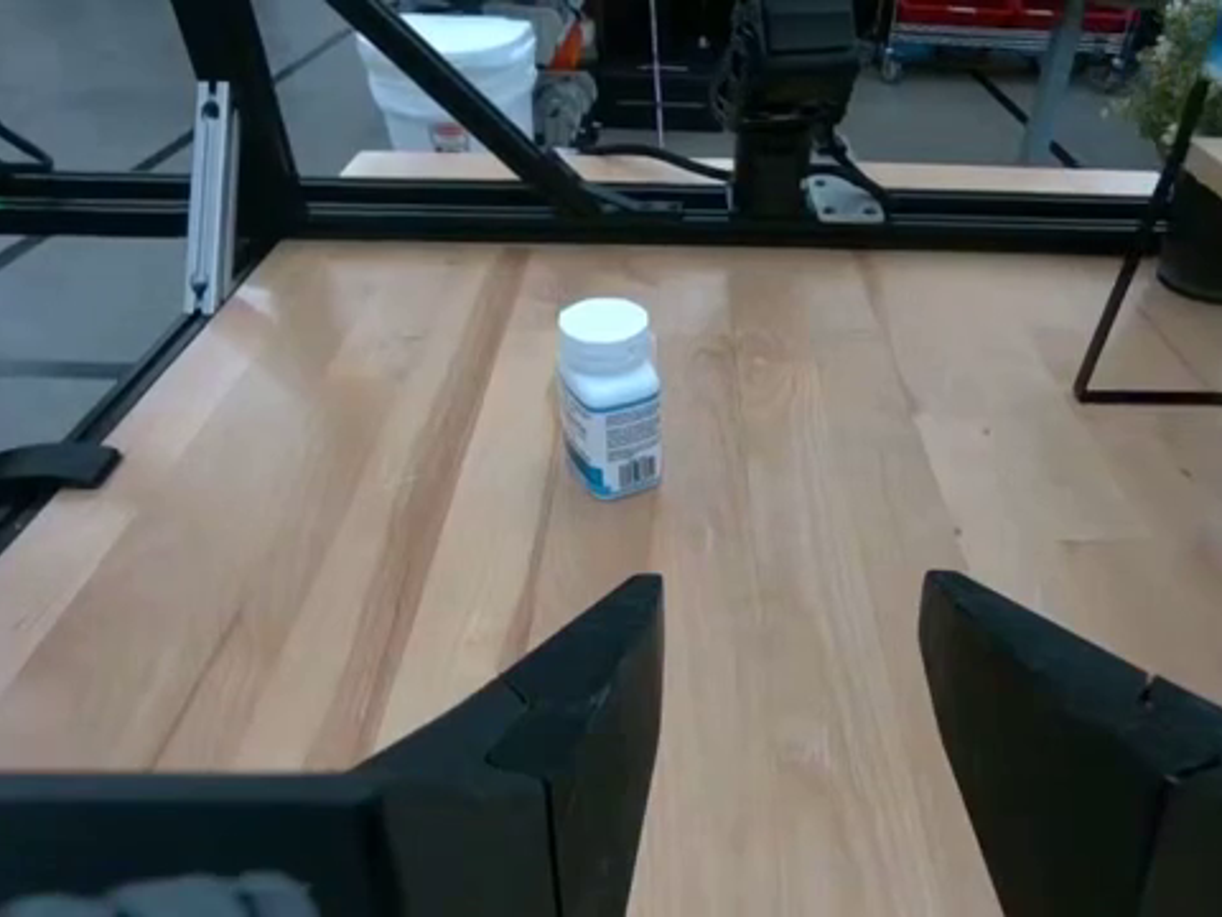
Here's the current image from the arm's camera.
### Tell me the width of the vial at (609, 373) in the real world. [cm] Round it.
It's about 4 centimetres across.

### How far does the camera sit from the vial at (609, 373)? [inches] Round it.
Approximately 14 inches.

